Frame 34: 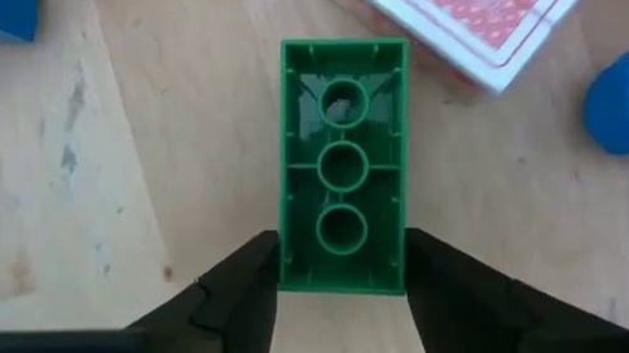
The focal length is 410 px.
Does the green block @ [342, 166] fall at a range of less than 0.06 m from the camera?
No
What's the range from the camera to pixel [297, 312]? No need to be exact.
0.13 m
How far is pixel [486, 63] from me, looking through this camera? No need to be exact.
0.10 m
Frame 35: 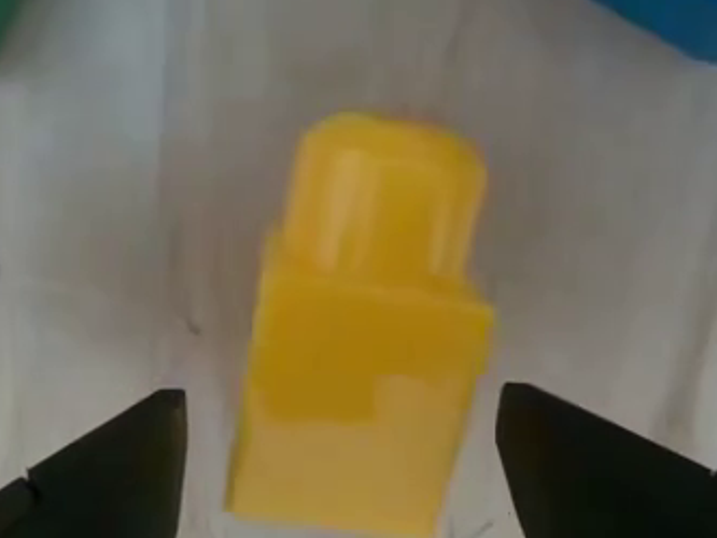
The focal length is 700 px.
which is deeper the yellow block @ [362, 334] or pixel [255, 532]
Pixel [255, 532]
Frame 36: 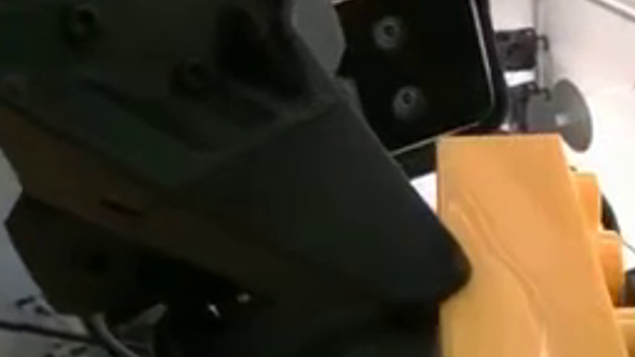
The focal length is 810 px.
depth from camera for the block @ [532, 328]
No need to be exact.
0.08 m
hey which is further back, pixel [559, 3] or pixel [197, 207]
Pixel [559, 3]
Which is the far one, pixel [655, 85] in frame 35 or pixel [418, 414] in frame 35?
Pixel [655, 85] in frame 35
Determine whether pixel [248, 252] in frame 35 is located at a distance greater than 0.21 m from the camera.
No
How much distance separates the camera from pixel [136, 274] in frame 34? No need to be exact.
0.13 m
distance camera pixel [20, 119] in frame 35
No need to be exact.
0.11 m
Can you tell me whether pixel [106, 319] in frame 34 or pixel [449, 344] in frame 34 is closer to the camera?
Pixel [449, 344] in frame 34
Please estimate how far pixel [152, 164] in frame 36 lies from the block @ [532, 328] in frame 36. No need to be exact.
0.06 m
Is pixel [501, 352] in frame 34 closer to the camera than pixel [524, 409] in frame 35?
Yes
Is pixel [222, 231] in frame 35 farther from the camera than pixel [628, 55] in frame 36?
No
